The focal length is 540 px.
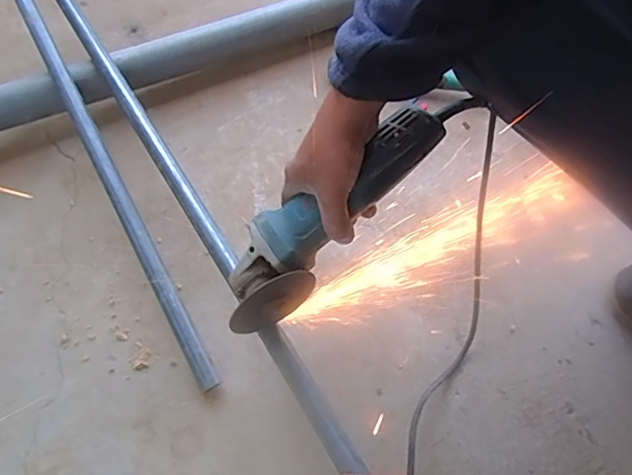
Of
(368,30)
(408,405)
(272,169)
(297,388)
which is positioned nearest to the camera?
(368,30)

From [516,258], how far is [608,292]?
0.121 metres

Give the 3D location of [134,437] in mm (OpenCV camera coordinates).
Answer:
(-207, 226, 634)

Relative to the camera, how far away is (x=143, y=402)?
64.8 centimetres

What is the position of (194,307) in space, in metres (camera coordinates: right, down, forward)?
(-0.155, 0.088, 0.699)

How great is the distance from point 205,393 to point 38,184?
413 mm

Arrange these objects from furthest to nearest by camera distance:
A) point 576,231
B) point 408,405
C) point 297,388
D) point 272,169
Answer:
point 272,169, point 576,231, point 408,405, point 297,388

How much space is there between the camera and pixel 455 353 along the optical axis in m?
0.671

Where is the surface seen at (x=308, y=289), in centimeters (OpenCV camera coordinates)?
(-0.9, 5.4, 58.5)

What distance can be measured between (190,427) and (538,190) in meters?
0.530

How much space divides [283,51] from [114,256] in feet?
1.394

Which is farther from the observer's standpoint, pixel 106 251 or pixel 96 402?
pixel 106 251

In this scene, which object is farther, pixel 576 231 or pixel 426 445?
pixel 576 231

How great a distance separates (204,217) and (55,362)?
0.842 ft

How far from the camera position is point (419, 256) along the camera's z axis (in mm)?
661

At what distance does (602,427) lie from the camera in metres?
0.628

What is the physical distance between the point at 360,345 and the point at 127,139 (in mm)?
469

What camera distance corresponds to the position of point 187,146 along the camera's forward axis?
2.687 ft

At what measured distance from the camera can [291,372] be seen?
22.65 inches

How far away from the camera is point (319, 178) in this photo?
49.6 cm

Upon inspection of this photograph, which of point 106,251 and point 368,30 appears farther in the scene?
point 106,251

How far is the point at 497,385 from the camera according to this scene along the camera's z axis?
656 millimetres

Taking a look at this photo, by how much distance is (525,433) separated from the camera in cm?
62.8
